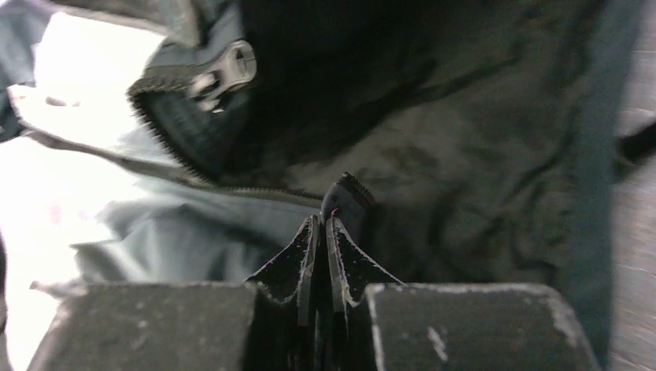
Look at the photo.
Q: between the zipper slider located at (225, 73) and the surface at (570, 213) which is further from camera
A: the surface at (570, 213)
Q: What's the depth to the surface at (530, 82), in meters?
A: 0.181 meters
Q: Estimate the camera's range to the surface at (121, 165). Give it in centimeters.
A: 34.8 centimeters
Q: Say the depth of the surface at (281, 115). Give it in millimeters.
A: 256 millimeters
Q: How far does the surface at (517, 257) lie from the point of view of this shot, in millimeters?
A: 166 millimeters
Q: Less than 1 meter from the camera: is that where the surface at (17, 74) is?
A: yes
